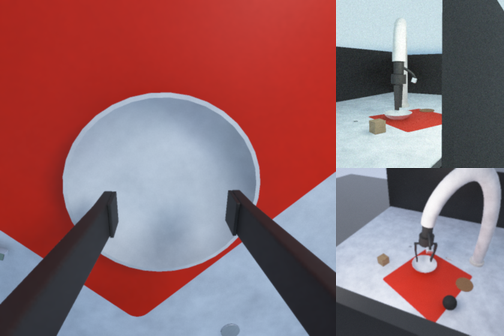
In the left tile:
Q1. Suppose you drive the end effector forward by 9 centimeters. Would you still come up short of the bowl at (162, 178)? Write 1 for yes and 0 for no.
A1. 0

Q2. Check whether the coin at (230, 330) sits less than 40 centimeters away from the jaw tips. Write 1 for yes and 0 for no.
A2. 1

